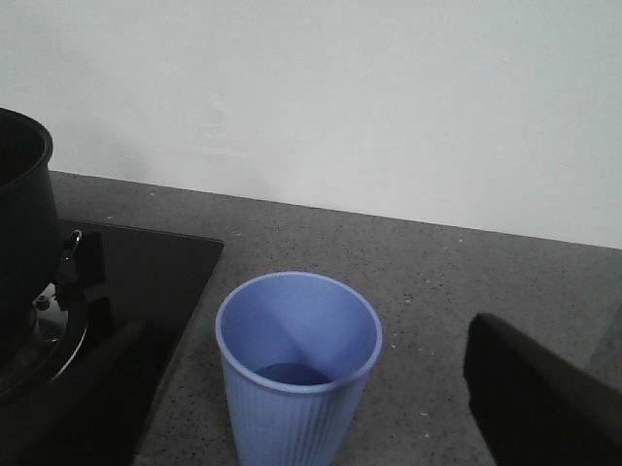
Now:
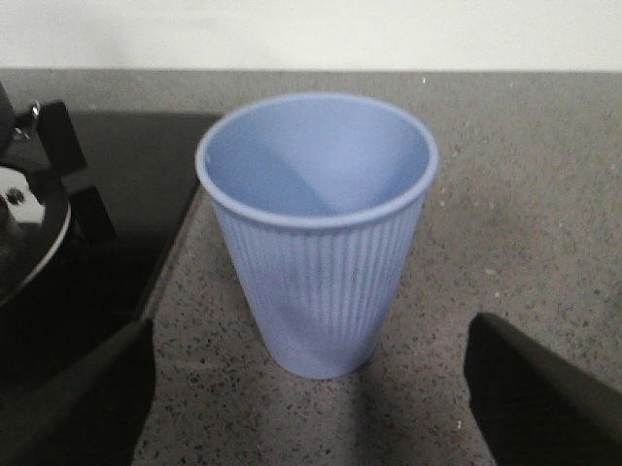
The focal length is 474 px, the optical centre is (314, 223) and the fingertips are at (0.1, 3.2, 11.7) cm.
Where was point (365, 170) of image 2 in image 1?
[333, 331]
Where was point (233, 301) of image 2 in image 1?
[215, 419]
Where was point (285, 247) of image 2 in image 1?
[271, 401]
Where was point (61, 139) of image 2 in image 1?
[91, 260]
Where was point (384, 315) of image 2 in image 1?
[336, 447]
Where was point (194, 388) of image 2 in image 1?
out of view
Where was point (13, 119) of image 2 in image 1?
[62, 248]
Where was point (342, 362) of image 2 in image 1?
out of view
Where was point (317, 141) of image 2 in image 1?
[300, 305]
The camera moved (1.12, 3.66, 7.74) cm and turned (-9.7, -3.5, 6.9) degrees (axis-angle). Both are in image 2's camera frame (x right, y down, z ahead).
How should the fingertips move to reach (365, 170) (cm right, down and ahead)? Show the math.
In image 1: (333, 331)
Lens distortion: small
With the camera's turn undone = (333, 331) rotated by (9.7, 3.5, -6.9) degrees = (369, 245)
Shift in y = 245 - 170 = 75 px
Pixels from centre = 245 - 223 = 22 px
Depth = (focal length * move down - pixels from centre * move ahead) / shift = (474 * 3.66 - 22 * 7.74) / 75 = (1734.84 - 170.28) / 75 = 1564.56 / 75 = 20.9 cm
Right of the camera = (x - centre x) * depth / focal length = (365 - 314) * 20.9 / 474 = 2.2 cm
Down from the camera = (y - centre y) * depth / focal length = (170 - 223) * 20.9 / 474 = -2.3 cm
From the fingertips = (right, down, depth) - fingertips = (2.2, -2.3, 20.9) - (0.1, 3.2, 11.7) = (2.1, -5.5, 9.2) cm
Between the fingers? no
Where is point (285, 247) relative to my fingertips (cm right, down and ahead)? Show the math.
In image 1: (271, 401)
Lens distortion: small
With the camera's turn undone = (271, 401) rotated by (9.7, 3.5, -6.9) degrees = (317, 316)
Shift in y = 316 - 247 = 69 px
Pixels from centre = 316 - 223 = 93 px
Depth = (focal length * move down - pixels from centre * move ahead) / shift = (474 * 3.66 - 93 * 7.74) / 69 = (1734.84 - 719.82) / 69 = 1015.02 / 69 = 14.7 cm
Right of the camera = (x - centre x) * depth / focal length = (285 - 314) * 14.7 / 474 = -0.9 cm
Down from the camera = (y - centre y) * depth / focal length = (247 - 223) * 14.7 / 474 = 0.7 cm
From the fingertips = (right, down, depth) - fingertips = (-0.9, 0.7, 14.7) - (0.1, 3.2, 11.7) = (-1.0, -2.5, 3.0) cm
Between the fingers? no
